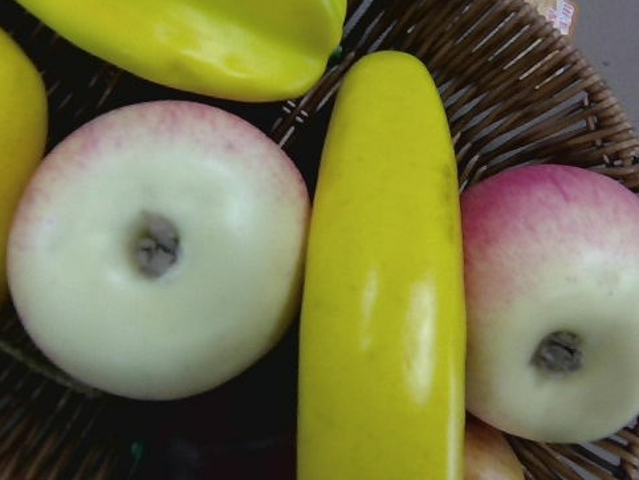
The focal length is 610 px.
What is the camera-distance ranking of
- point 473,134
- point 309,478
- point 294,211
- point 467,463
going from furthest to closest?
point 473,134 > point 467,463 > point 294,211 > point 309,478

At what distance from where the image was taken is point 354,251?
0.469ft

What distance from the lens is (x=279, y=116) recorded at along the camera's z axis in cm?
21.7

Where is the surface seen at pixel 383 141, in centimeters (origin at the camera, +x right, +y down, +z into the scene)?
(1.7, -2.6, 16.0)

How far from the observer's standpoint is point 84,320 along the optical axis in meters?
0.14

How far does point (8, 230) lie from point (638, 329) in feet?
0.55

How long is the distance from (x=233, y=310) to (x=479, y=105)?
12.9 cm

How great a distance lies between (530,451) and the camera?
22.7cm

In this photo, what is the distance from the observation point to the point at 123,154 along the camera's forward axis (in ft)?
0.47

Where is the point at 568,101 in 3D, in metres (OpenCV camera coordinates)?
(0.088, -0.049, 0.211)

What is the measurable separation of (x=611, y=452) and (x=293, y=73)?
169 millimetres

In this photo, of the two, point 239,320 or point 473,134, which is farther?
point 473,134

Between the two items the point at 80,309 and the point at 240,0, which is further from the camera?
the point at 240,0

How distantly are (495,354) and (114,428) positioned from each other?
12.9 centimetres

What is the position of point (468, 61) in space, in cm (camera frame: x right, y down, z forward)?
(5.3, -6.3, 21.3)

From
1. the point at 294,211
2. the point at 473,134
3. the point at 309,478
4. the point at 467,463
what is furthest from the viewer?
the point at 473,134

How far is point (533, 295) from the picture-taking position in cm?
15.9

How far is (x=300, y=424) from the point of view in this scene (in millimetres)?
142

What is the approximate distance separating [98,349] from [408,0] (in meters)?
0.15

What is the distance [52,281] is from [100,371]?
0.077ft

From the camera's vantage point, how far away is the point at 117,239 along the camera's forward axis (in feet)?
0.46

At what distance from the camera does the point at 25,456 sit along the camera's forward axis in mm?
194

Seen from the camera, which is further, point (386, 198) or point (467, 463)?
point (467, 463)
